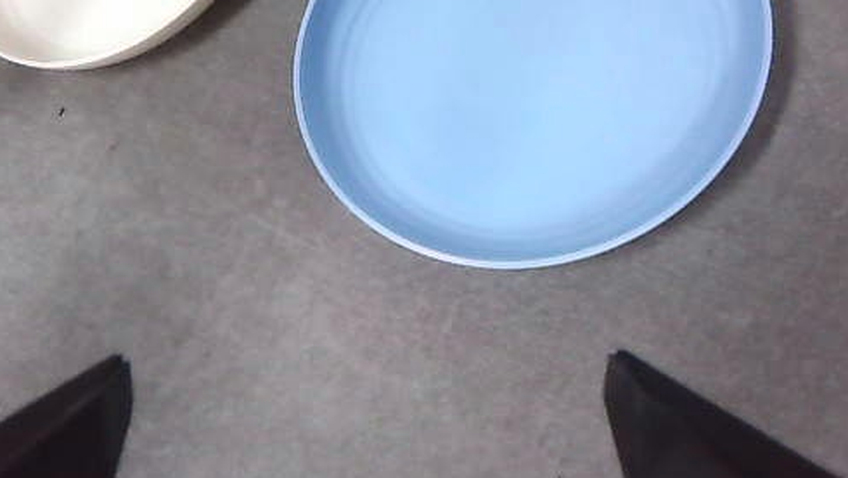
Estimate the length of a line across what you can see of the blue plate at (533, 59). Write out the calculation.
Actual size ~ 19.7 cm
Edges: (296, 56), (769, 56)
Apparent size = 769 - 296 = 473 px
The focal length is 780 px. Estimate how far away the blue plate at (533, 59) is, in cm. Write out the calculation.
Distance from the camera = focal length * actual size / apparent size = 780 * 19.7 / 473 = 32.5 cm
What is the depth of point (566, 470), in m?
0.295
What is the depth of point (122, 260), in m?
0.384
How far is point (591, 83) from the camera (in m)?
0.338
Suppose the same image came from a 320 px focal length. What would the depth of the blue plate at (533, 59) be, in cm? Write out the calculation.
Distance from the camera = focal length * actual size / apparent size = 320 * 19.7 / 473 = 13.3 cm
